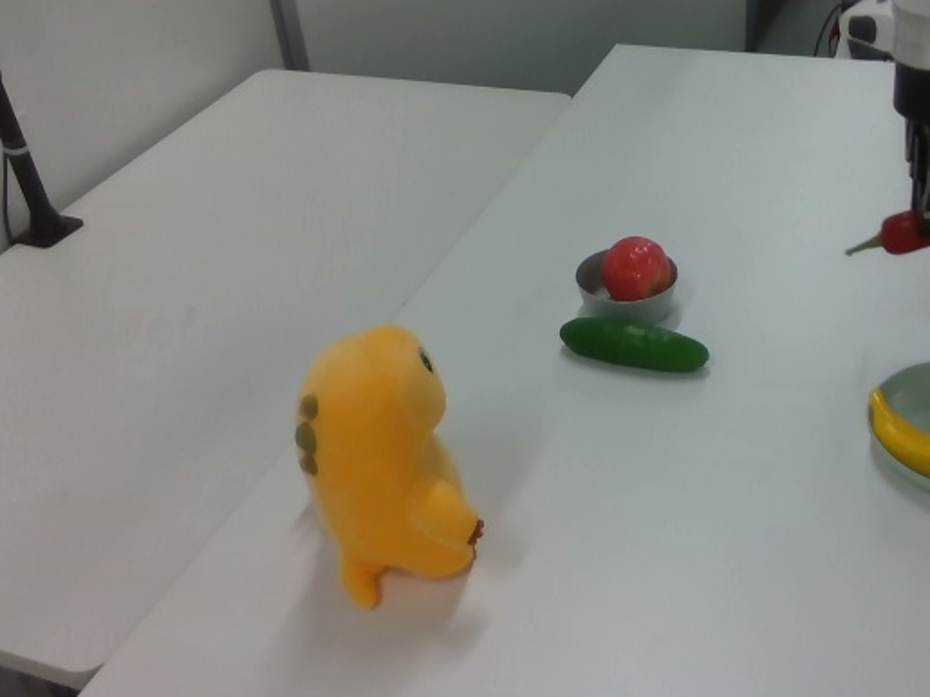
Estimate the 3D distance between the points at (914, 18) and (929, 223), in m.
0.209
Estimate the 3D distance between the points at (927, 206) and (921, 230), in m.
0.053
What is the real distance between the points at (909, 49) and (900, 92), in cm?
5.1
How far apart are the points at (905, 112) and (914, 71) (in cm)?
3.7
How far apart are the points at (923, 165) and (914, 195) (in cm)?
7.2
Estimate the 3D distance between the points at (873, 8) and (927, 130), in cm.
11.7
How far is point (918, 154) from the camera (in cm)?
99.6
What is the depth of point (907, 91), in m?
0.954
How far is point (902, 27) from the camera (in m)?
0.917
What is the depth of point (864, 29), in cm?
96.2
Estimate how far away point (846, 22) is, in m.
0.974
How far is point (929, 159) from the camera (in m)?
0.985
